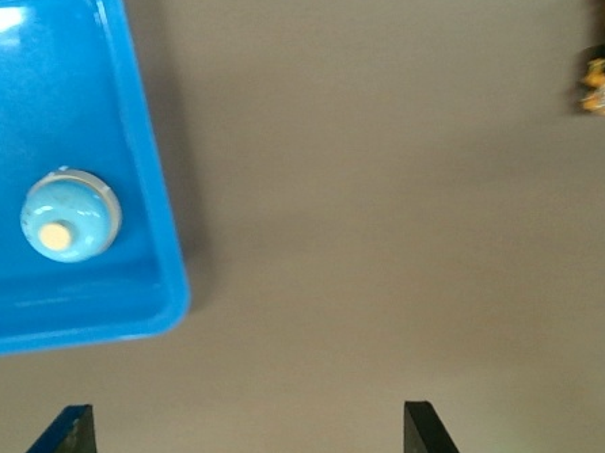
**Question:** please estimate depth for point x=602, y=284
Answer in cm. Number only.
**Answer:** 43

**Question:** Where in the image do you see the bell, and how far from the camera (in cm)? Answer "absent" if you can't see it.
**Answer:** x=69, y=216, 34cm

